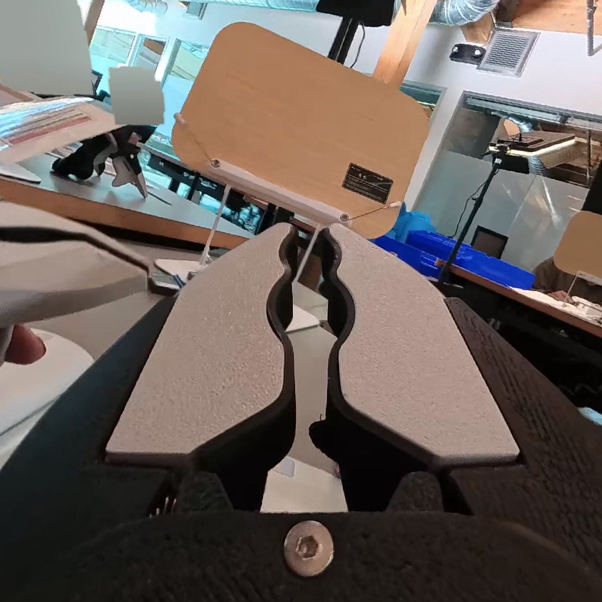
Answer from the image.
### What's the camera's distance to the point at (259,113)?
57.8 cm

### How much distance separates the camera from the point at (254,304)?
9.4 cm

### What distance is the point at (239,381) from the camera at?
7.8 cm

### Please compare the point at (67,399) and the point at (322,453) and say which is nearer to the camera.
the point at (67,399)

### how far is the point at (322,453) from the point at (239,381) in real life
27.7 cm

### Compute the depth of the point at (379,101) in camera coordinates.
60.2 cm

